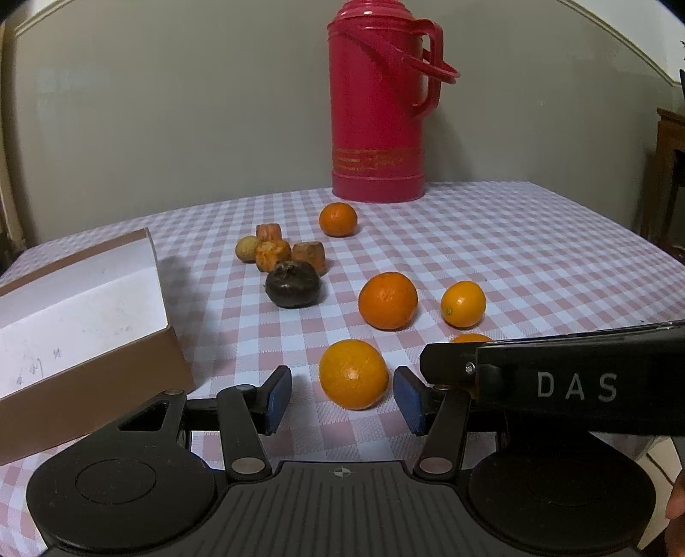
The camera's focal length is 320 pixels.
The dark round fruit has a width of 4.1cm.
The width across the mandarin seen at (388, 300) works out to 3.7cm.
The z-distance from the camera to the mandarin seen at (388, 300) is 19.7cm.
